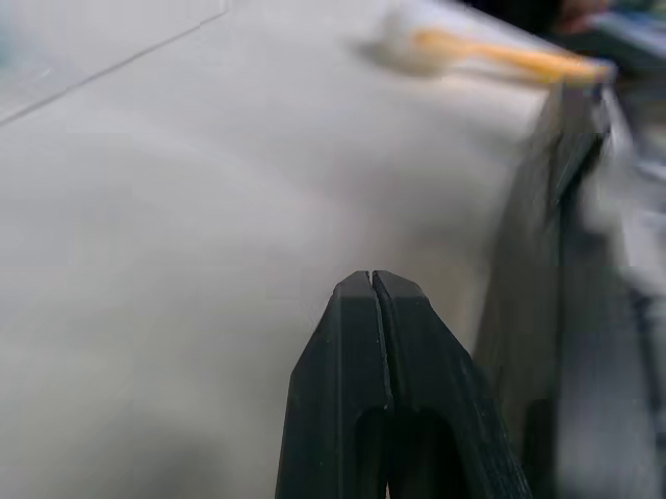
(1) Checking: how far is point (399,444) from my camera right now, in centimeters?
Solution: The camera is 6.0cm from point (399,444).
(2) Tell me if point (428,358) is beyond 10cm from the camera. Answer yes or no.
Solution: no
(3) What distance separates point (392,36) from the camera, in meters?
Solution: It's roughly 0.360m from the lens.
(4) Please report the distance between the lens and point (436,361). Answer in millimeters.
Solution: The depth is 64mm.
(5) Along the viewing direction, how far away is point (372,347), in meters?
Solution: Roughly 0.065m.
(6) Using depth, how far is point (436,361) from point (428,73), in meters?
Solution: approx 0.349m
